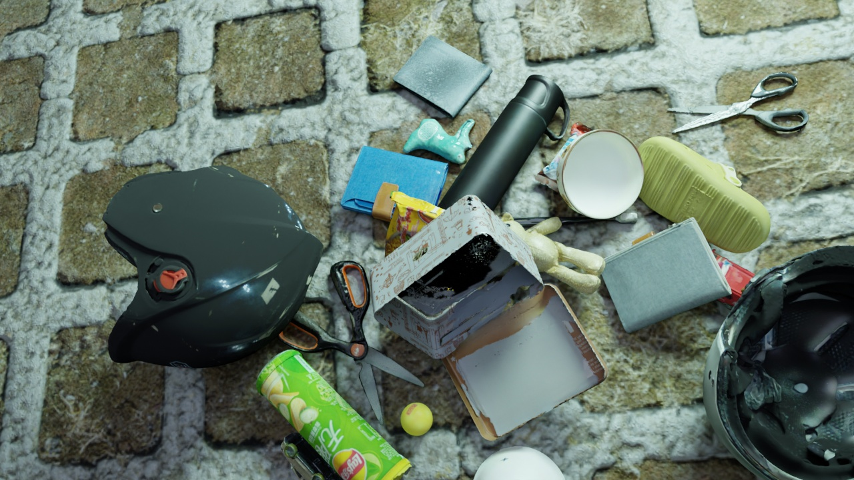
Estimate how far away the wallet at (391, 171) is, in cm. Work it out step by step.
Opposite edges: (350, 175), (440, 195)
Actual span ≈ 13.0 cm
Span in pixels = √((440 − 350)² + (195 − 175)²) = 92 px
Focal length ≈ 610 px
Depth = focal length × actual span / span in pixels = 610 × 13.0 / 92 = 86.2 cm
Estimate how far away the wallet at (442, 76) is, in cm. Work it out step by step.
Opposite edges: (412, 54), (474, 93)
Actual span ≈ 10.9 cm
Span in pixels = √((474 − 412)² + (93 − 54)²) = 73 px
Depth = focal length × actual span / span in pixels = 610 × 10.9 / 73 = 91.1 cm
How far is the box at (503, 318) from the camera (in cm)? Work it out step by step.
Opposite edges: (416, 234), (552, 409)
Actual span ≈ 26.8 cm
Span in pixels = √((552 − 416)² + (409 − 234)²) = 222 px
Depth = focal length × actual span / span in pixels = 610 × 26.8 / 222 = 73.6 cm
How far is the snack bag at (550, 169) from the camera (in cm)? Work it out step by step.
Opposite edges: (580, 122), (545, 185)
Actual span ≈ 9.9 cm
Span in pixels = √((580 − 545)² + (185 − 122)²) = 72 px
Depth = focal length × actual span / span in pixels = 610 × 9.9 / 72 = 83.9 cm
